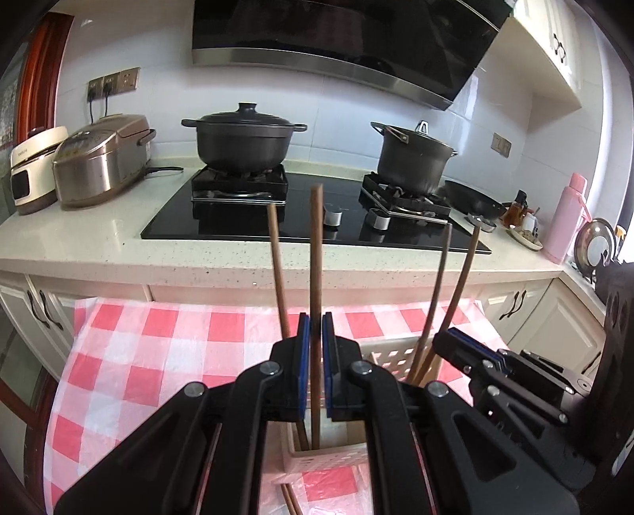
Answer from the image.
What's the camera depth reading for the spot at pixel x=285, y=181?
~51.7 cm
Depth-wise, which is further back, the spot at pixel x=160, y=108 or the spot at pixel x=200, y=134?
The spot at pixel x=160, y=108
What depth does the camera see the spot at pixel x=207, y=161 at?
~46.6 cm
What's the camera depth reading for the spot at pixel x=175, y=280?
~31.3 cm
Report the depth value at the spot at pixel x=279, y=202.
~51.0 cm
